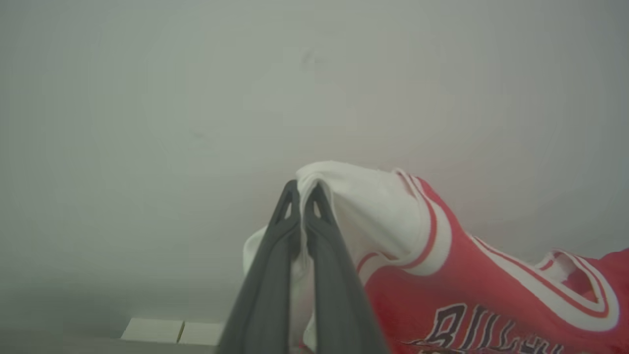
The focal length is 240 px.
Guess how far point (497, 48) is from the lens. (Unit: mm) 241 mm
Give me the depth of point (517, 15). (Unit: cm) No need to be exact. 23 cm
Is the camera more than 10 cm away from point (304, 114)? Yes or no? yes
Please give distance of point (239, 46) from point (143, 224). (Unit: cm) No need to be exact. 26 cm
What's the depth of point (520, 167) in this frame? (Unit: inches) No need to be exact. 12 in
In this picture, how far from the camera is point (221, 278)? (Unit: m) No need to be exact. 0.36 m
